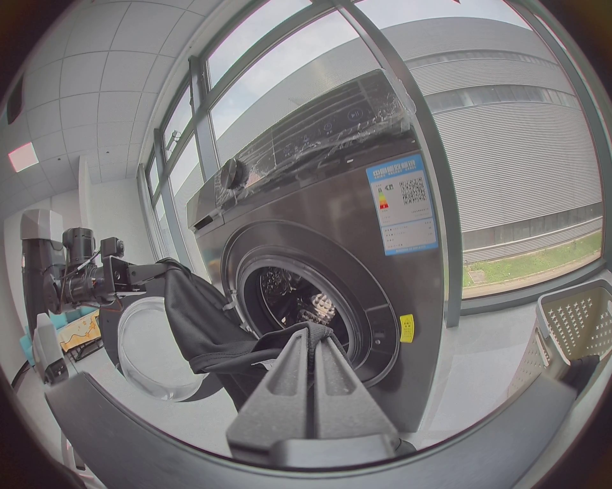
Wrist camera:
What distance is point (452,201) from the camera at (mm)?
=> 490 mm
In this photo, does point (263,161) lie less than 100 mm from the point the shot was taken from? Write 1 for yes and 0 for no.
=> 0
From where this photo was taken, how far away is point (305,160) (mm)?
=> 207 mm
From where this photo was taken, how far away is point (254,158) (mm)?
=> 256 mm
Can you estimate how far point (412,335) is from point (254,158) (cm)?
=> 37.9 cm
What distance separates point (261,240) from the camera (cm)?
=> 31.3 cm
